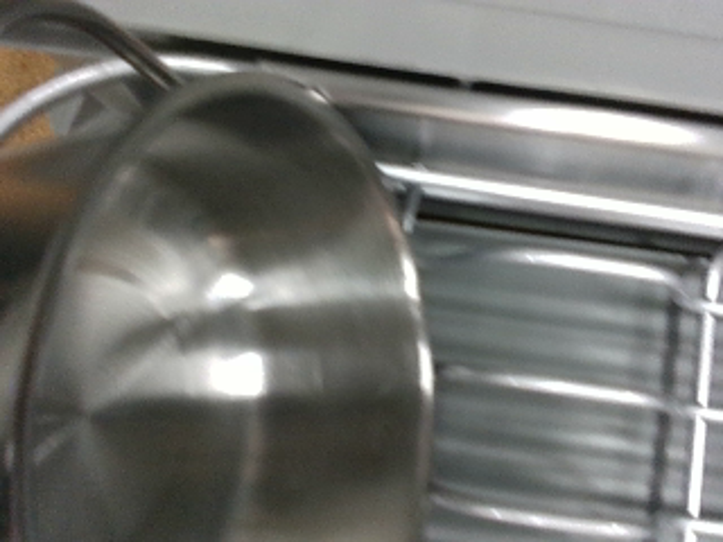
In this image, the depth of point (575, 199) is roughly 0.168 m.
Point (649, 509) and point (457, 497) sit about 0.075 m from each other.
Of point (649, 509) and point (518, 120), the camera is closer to point (518, 120).
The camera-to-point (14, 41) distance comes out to 0.148 m.
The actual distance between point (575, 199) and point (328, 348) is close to 0.070 m.
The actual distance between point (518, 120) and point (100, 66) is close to 0.080 m.
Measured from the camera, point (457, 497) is 0.163 m away.
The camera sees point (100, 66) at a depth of 0.133 m.
